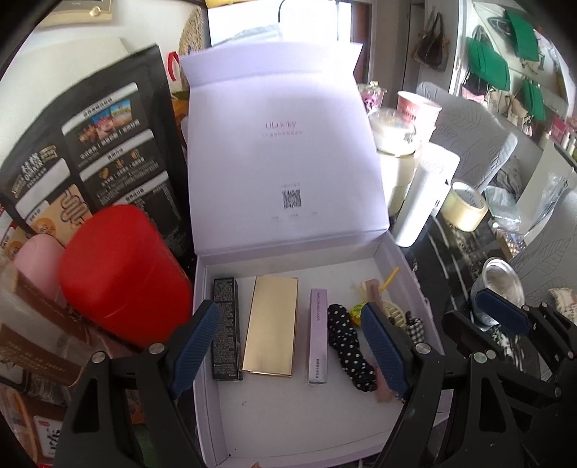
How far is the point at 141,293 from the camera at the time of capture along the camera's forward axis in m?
0.13

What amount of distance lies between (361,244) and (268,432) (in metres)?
0.23

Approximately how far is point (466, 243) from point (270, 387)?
38.0 cm

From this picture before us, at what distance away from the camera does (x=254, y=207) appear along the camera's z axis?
22.8 centimetres

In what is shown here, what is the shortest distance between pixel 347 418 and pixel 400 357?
0.16m

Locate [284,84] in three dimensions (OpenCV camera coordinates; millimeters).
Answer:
(-3, -200, 226)

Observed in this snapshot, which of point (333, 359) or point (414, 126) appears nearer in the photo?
point (333, 359)

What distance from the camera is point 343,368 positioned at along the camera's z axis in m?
0.19

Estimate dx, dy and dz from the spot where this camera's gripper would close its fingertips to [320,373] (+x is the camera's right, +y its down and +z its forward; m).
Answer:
(0.027, 0.071, 0.025)

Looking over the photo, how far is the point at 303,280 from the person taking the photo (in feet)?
0.87

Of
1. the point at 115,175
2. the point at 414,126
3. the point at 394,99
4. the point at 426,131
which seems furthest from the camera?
the point at 394,99

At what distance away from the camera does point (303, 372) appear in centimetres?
19.8

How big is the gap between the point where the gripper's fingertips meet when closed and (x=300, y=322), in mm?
116

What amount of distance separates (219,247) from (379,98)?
608 millimetres

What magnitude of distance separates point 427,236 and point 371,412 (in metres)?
0.27

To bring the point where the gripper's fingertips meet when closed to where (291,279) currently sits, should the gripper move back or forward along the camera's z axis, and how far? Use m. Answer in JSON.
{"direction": "forward", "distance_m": 0.094}

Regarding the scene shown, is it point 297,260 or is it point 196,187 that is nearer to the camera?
point 196,187

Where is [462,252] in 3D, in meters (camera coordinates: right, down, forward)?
(0.293, 0.015, 0.286)

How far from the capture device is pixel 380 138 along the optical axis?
234mm

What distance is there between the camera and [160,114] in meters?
0.16

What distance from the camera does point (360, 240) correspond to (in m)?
0.25

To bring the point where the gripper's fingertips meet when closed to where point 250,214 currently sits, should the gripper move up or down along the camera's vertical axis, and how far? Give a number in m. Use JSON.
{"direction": "up", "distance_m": 0.066}

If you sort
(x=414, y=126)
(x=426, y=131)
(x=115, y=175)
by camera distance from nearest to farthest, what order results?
(x=115, y=175) → (x=414, y=126) → (x=426, y=131)

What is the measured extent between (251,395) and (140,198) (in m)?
0.23

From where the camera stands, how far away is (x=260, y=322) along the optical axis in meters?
0.20

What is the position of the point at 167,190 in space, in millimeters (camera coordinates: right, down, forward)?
(-127, -56, 205)

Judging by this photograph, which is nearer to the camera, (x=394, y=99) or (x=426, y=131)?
(x=426, y=131)
